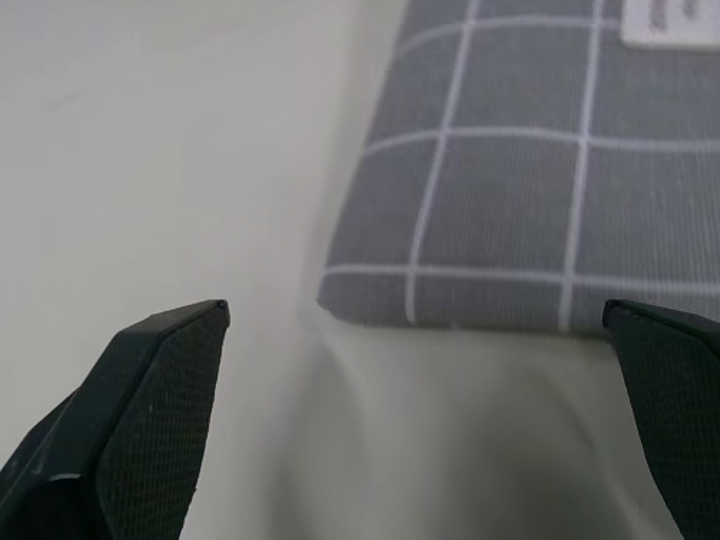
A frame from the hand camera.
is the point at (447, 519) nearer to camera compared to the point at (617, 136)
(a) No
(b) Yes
b
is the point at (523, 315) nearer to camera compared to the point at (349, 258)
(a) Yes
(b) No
a
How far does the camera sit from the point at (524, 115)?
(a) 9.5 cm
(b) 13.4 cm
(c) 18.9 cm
b
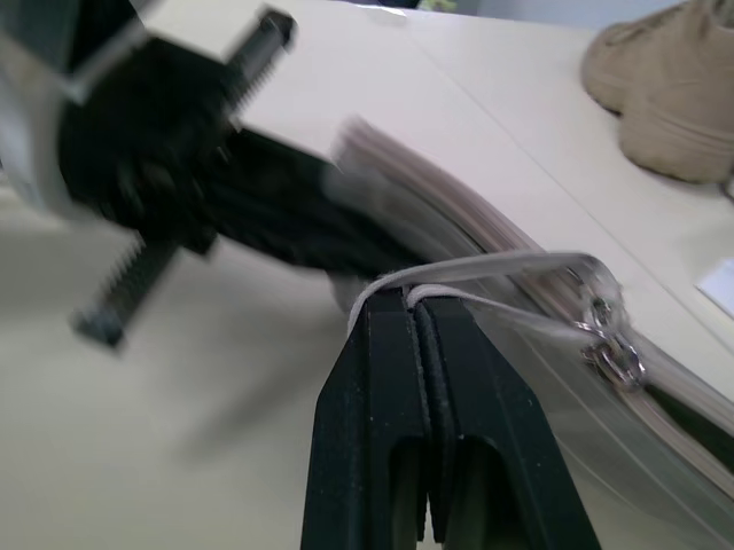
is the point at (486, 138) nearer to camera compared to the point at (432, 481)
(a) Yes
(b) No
b
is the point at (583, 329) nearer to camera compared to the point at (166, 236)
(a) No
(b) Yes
b
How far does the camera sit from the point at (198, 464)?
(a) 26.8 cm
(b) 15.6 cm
b
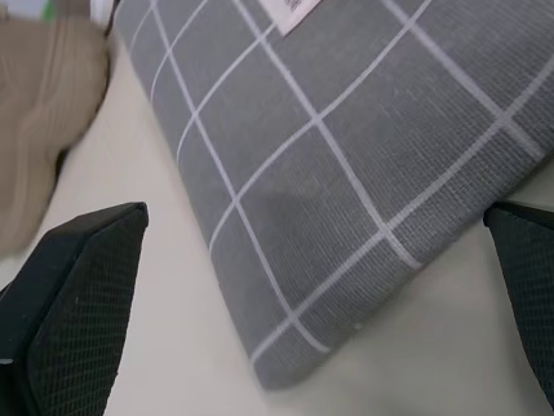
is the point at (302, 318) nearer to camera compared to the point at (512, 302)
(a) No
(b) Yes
a
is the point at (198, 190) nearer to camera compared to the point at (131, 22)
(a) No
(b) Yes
b
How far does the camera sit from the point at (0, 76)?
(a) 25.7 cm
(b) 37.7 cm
b
